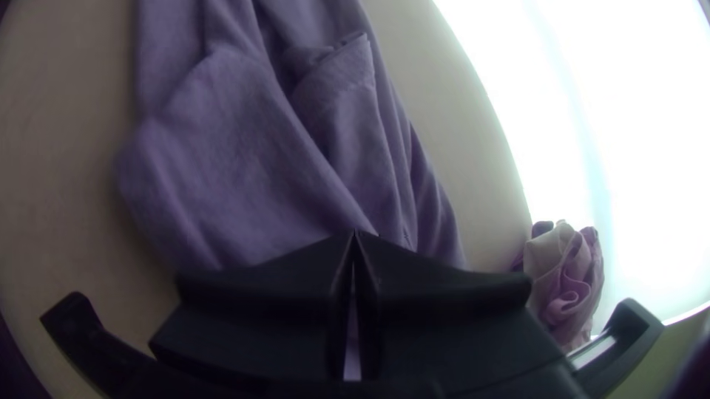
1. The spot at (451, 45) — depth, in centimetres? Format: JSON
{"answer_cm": 33.3}
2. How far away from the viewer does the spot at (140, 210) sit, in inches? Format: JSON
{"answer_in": 2.9}
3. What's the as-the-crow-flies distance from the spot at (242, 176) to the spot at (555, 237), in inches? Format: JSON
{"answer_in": 12.1}
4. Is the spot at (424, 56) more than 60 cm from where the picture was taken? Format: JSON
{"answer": false}
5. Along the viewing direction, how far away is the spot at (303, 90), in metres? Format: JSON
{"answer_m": 0.133}
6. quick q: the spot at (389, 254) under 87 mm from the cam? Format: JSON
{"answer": true}
